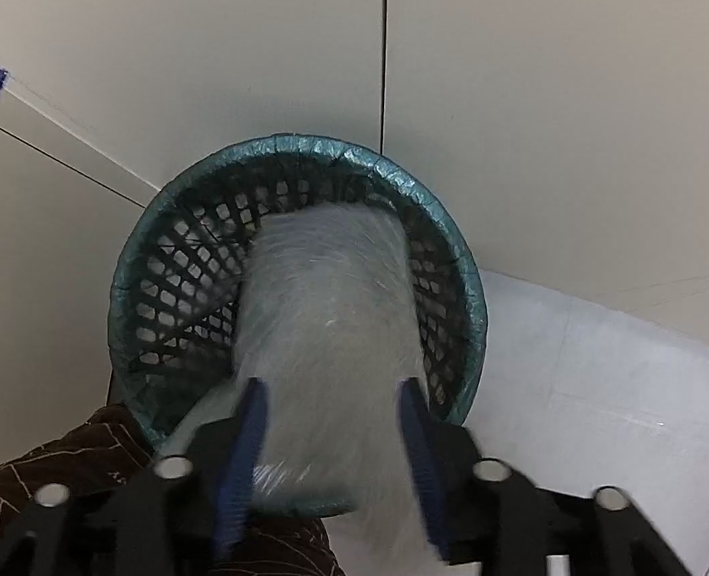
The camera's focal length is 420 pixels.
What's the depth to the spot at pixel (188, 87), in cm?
26.7

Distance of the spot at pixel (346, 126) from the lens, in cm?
28.6

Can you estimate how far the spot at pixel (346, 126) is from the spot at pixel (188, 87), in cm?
12.5

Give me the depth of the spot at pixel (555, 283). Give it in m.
0.578

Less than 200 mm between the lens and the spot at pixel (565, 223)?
no

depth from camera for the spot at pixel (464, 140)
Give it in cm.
25.7

